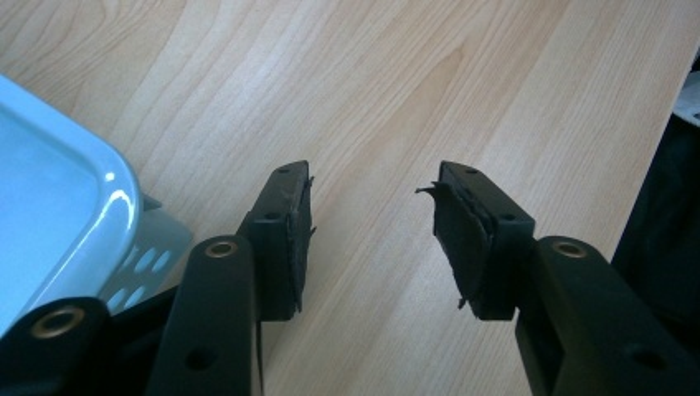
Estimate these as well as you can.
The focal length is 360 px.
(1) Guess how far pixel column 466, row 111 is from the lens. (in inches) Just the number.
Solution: 7.4
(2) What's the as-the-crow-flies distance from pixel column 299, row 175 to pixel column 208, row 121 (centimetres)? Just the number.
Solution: 9.1
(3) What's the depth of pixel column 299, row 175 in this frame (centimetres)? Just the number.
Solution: 10.1
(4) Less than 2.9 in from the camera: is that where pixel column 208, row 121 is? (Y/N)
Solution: N.
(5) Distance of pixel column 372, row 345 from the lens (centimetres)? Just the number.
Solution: 15.5
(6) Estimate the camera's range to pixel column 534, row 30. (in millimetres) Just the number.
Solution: 205
